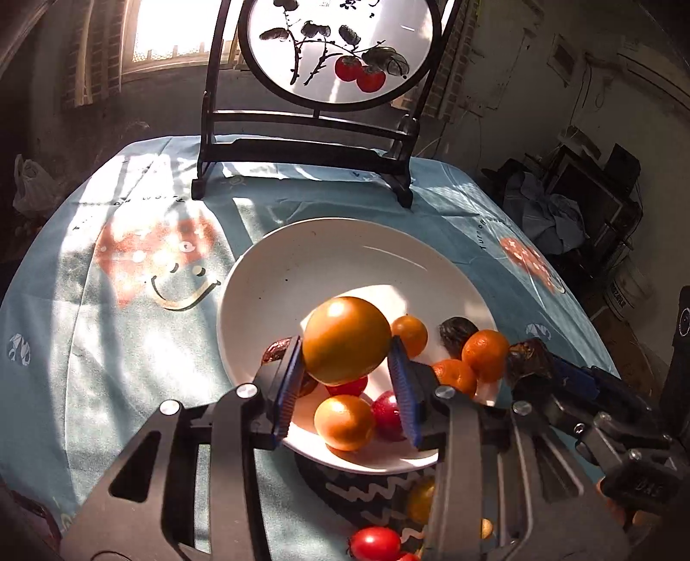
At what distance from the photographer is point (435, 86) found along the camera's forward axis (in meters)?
0.755

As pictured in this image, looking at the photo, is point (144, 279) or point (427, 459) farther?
point (144, 279)

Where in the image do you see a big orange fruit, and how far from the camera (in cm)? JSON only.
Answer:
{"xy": [346, 340], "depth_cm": 10.3}

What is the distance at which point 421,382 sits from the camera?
0.085 meters

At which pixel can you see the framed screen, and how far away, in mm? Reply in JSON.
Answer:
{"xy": [302, 151], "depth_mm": 404}

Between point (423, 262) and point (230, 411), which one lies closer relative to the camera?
point (230, 411)

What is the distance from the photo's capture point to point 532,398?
89mm

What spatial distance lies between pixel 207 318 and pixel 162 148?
0.455m

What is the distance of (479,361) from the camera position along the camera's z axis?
0.604 ft

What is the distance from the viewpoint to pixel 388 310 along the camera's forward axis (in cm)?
26.1

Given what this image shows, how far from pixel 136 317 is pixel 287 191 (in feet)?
0.883

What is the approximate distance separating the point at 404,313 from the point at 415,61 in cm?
37.2

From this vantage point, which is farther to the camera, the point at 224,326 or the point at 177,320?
the point at 177,320

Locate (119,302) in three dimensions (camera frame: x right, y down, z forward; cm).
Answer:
(-21.1, 2.7, 18.0)

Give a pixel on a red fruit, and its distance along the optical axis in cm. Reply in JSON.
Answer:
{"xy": [388, 417], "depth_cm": 15.3}

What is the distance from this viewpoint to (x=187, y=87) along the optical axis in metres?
0.662

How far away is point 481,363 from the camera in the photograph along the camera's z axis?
183 mm

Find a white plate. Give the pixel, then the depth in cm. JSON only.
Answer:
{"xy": [276, 276], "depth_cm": 24.9}

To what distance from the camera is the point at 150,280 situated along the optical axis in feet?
0.686

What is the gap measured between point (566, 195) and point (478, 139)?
61.9 cm

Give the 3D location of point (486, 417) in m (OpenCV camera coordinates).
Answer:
(0.046, 0.047, 0.068)
